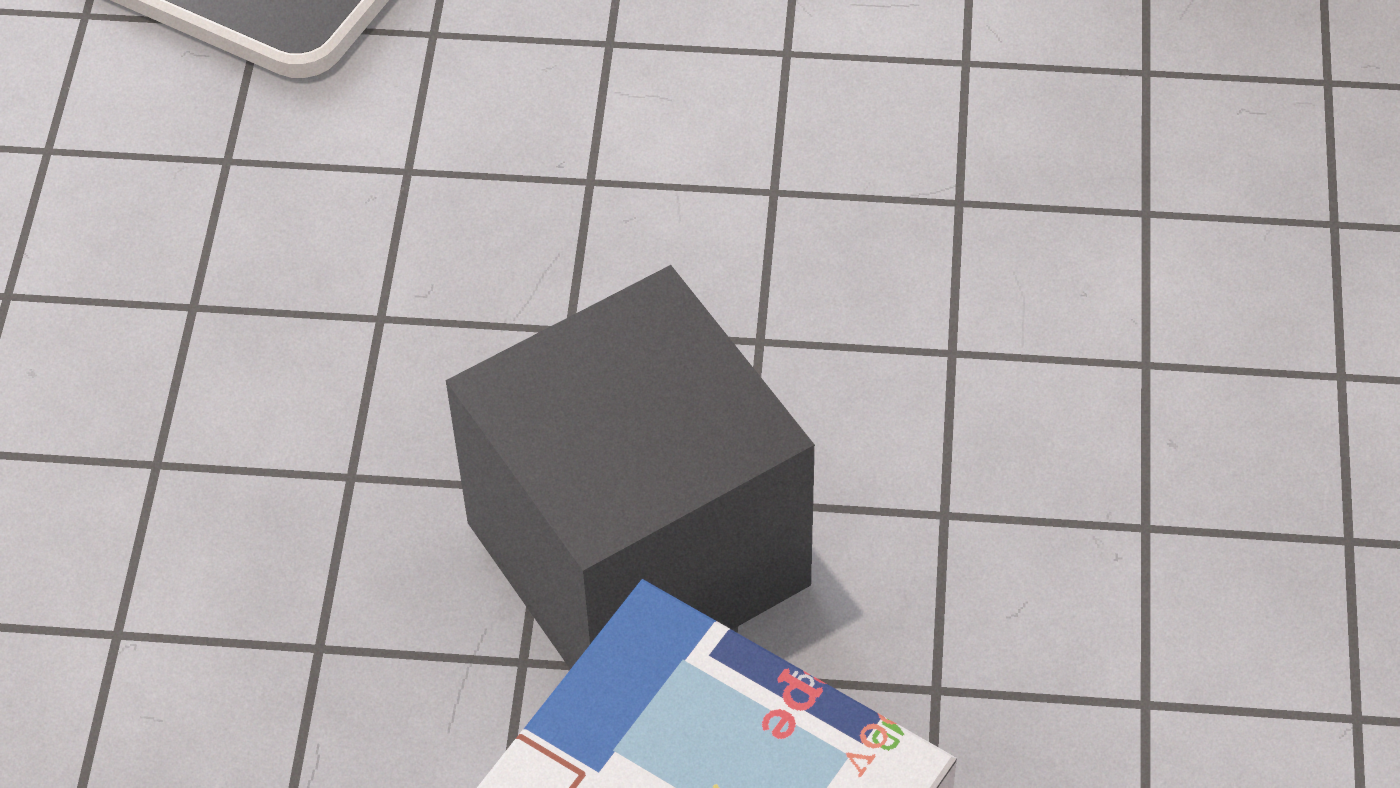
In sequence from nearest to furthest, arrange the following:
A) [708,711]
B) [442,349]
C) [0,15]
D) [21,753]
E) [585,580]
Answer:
[708,711] < [585,580] < [21,753] < [442,349] < [0,15]

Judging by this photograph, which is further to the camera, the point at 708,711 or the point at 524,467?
the point at 524,467

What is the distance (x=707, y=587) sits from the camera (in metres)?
0.594

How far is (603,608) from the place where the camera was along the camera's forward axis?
57.5 cm

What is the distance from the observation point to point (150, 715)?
0.604 meters

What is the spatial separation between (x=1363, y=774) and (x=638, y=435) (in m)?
0.162

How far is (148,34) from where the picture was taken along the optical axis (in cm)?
71.2

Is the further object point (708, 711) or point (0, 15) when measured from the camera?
point (0, 15)

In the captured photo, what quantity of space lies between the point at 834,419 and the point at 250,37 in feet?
0.570

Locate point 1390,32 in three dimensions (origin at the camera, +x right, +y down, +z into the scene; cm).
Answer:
(16.6, -8.7, 70.5)

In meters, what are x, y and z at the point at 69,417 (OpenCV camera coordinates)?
(-0.139, 0.005, 0.648)

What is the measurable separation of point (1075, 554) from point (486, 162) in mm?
170

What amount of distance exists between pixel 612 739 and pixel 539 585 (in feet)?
0.266

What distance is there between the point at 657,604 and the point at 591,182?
0.561 feet

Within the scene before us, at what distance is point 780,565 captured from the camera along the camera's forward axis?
0.605 m

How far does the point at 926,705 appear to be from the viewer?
1.976 ft

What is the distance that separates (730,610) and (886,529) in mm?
42

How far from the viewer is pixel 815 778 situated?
20.34 inches

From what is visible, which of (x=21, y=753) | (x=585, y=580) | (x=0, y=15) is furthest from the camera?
(x=0, y=15)

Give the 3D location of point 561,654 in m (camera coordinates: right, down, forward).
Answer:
(-0.029, 0.054, 0.609)

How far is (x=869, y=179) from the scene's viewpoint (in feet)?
2.239

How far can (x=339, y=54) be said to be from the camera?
0.703 metres

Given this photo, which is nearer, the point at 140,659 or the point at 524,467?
the point at 524,467
